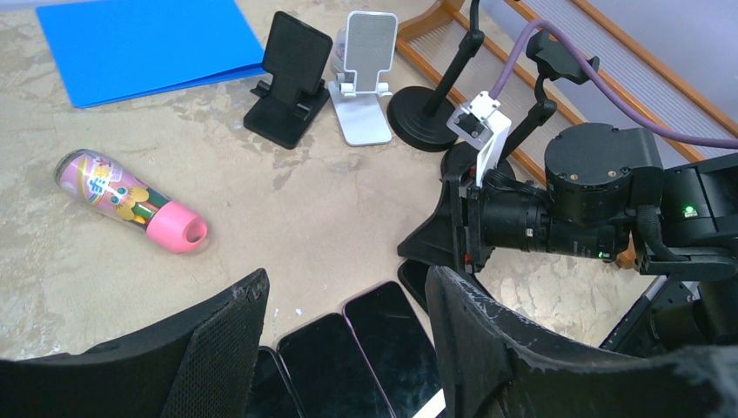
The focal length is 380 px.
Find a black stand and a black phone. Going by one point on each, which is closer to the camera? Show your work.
Black stand: pixel (280, 117), depth ≈ 46.0 cm
Black phone: pixel (270, 392), depth ≈ 32.2 cm
Comparison: 32.2 < 46.0
Closer to the camera: black phone
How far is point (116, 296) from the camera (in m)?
0.328
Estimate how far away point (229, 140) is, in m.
0.435
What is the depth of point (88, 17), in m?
0.449
